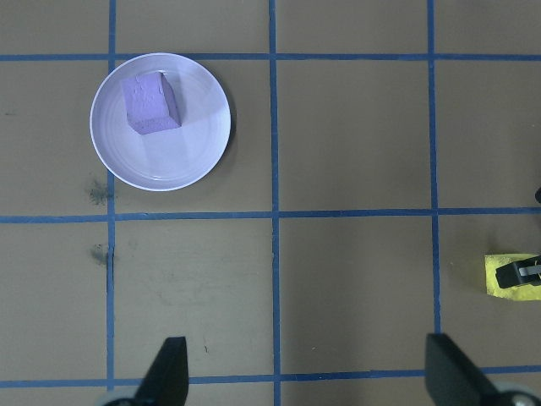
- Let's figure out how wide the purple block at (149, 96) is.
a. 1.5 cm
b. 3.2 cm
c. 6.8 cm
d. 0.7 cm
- c
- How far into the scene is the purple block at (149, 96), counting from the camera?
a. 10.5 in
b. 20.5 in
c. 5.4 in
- b
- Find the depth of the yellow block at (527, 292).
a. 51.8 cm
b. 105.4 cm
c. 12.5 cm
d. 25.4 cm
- a
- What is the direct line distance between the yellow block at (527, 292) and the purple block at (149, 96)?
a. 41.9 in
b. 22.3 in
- b
